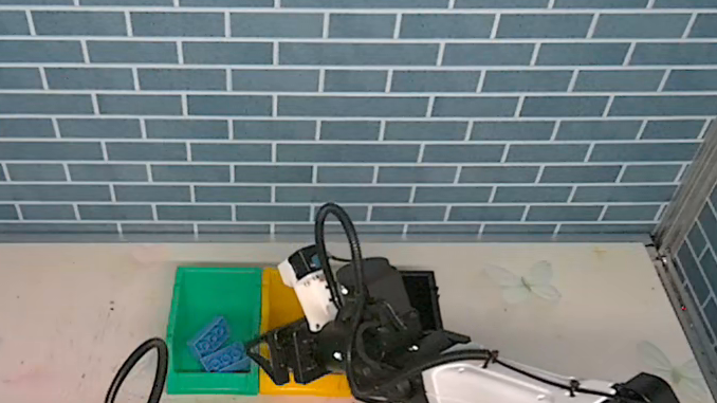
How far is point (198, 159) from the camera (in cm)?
115.0
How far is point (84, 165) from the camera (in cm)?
116.2
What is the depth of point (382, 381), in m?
0.75
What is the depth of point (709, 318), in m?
1.19
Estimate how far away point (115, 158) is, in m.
1.15
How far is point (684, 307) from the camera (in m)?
1.22
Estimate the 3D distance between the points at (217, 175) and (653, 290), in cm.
68.4
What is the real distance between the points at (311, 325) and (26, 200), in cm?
57.7
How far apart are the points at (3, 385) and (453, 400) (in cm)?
64.6
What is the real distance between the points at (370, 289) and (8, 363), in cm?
57.3
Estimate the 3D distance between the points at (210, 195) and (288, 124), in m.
0.18
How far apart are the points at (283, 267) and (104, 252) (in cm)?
44.6
